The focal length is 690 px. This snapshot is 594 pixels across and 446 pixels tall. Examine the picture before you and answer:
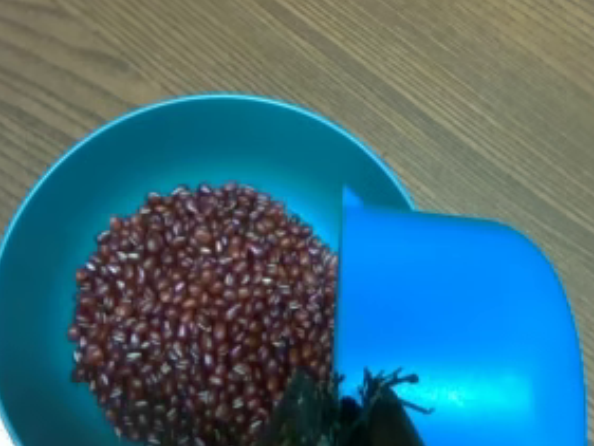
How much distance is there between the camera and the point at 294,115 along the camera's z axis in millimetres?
284

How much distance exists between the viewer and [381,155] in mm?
395

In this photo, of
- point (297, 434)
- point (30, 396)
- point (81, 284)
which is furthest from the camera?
point (81, 284)

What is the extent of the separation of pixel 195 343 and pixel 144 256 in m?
0.04

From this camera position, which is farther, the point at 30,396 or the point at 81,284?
the point at 81,284

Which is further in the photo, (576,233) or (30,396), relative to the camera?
(576,233)

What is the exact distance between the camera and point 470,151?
400 millimetres

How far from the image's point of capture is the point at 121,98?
389 mm

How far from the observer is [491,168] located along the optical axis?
0.40 meters

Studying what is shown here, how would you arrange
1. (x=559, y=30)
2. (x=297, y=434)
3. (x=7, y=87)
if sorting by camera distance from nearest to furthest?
(x=297, y=434)
(x=7, y=87)
(x=559, y=30)

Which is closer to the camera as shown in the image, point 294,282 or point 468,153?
point 294,282

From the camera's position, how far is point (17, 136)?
37.7 cm

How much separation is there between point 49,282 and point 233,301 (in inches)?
2.95

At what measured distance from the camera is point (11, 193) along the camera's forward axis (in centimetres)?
36.9

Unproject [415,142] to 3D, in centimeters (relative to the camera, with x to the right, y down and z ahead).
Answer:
(7.1, -4.8, 39.9)

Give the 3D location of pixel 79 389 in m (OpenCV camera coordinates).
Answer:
(-0.088, 0.068, 0.295)

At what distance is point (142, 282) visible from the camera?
304 millimetres

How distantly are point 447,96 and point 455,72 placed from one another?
0.02m

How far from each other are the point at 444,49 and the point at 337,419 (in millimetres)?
373

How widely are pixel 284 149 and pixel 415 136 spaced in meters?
0.12

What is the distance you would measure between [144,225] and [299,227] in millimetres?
70

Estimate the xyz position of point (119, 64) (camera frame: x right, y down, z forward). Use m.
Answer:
(-0.100, -0.091, 0.395)

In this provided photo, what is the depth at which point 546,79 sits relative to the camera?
420 mm
